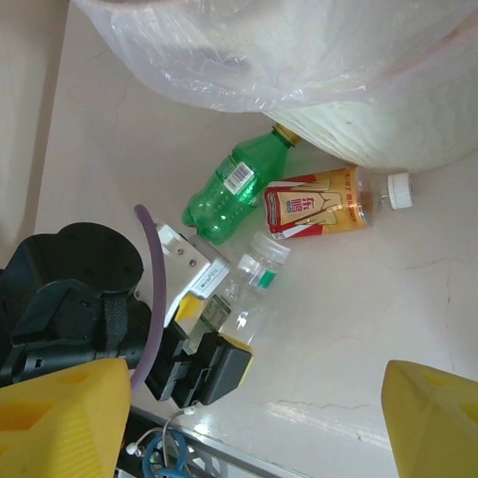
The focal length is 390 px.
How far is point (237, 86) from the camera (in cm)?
16.0
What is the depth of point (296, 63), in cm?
14.5
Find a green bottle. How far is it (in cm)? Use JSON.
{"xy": [226, 192], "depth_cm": 40.3}
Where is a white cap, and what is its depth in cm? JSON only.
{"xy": [400, 189], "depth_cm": 33.0}
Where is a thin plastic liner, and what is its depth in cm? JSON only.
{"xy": [263, 55], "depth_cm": 14.0}
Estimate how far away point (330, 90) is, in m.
0.17
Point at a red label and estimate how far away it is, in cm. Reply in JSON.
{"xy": [318, 204], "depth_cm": 35.0}
